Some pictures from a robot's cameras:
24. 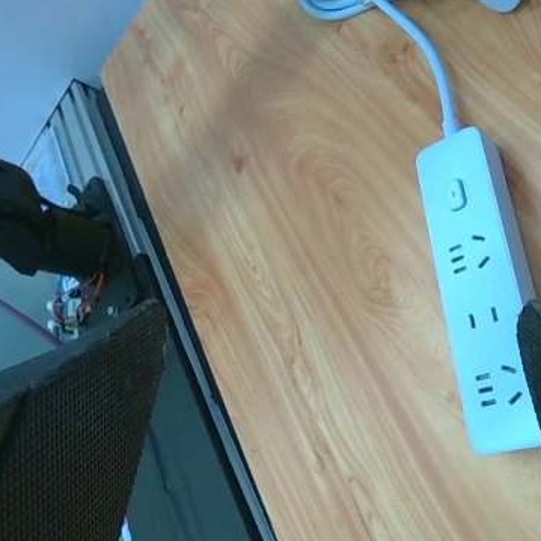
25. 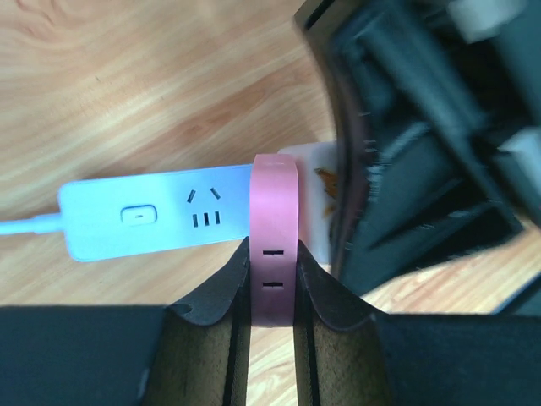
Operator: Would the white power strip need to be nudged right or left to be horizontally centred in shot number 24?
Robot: left
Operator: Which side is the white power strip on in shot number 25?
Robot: left
